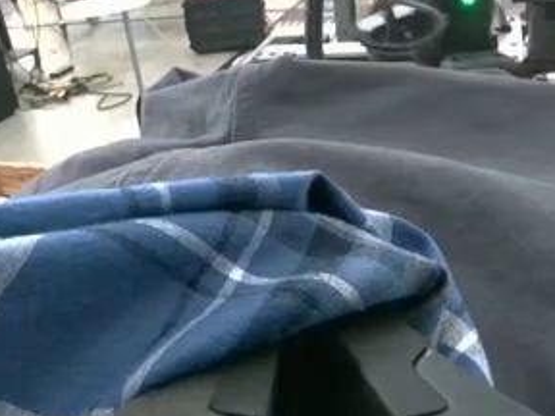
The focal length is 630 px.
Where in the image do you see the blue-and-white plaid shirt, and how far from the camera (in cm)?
(141, 272), 8.5 cm

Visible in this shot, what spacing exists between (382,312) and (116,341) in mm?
37

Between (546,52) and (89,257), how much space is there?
2.354 ft

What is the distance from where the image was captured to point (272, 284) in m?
0.09

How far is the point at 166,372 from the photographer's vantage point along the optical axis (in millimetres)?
70

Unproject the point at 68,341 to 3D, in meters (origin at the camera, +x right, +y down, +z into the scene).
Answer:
(-0.028, 0.018, 0.084)

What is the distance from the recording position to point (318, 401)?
8.7 centimetres

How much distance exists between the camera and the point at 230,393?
0.210ft

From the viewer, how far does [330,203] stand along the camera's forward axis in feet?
0.33

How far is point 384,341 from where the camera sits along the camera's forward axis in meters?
0.08

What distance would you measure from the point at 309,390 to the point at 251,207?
1.09 inches

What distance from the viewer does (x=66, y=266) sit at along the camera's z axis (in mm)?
83

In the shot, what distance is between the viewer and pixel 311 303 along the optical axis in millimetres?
83

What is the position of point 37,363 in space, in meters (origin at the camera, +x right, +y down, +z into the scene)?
(-0.032, 0.021, 0.083)

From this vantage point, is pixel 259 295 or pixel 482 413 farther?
pixel 259 295
